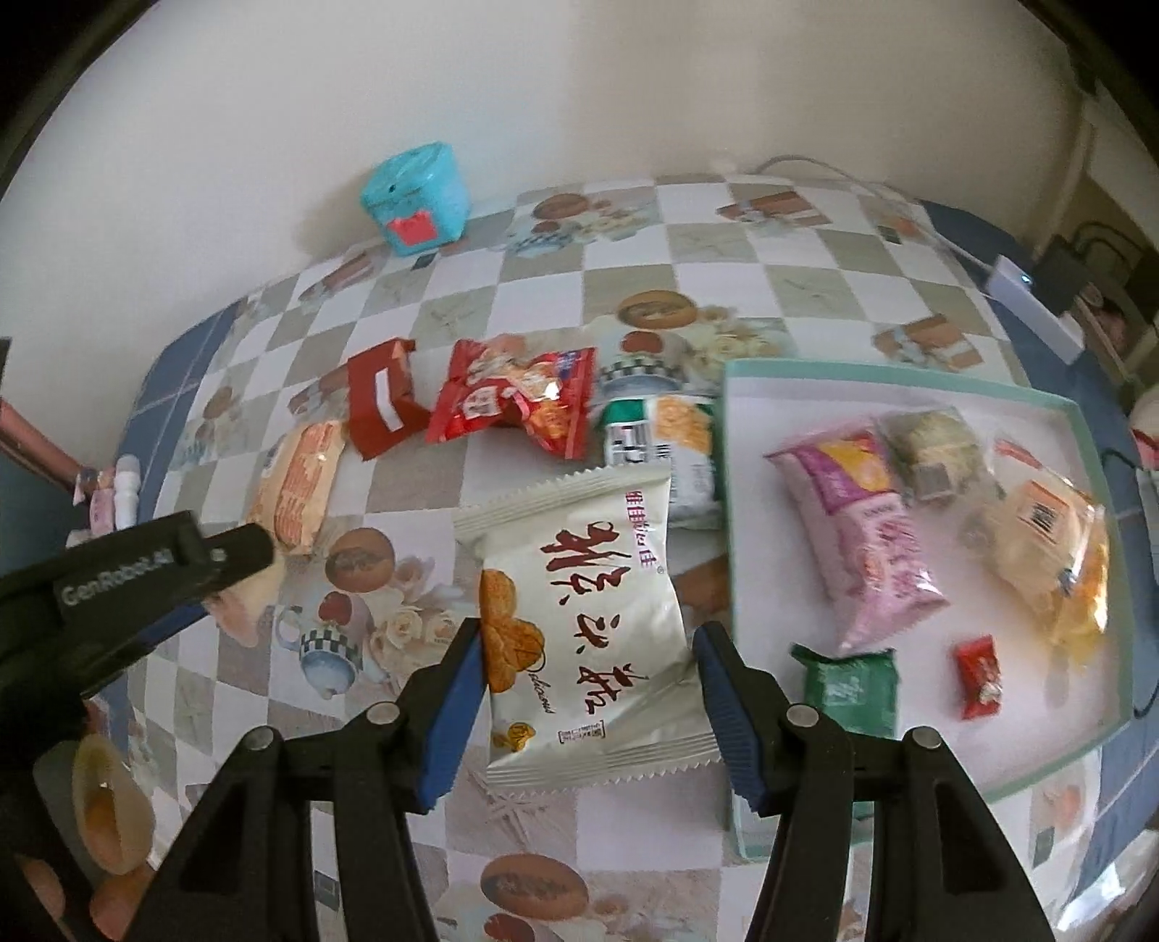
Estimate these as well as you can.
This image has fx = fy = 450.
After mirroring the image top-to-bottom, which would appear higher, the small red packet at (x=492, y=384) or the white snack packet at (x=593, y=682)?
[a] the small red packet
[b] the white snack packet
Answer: b
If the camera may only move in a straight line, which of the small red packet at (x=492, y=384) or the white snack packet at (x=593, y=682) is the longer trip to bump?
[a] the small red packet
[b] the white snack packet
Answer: a
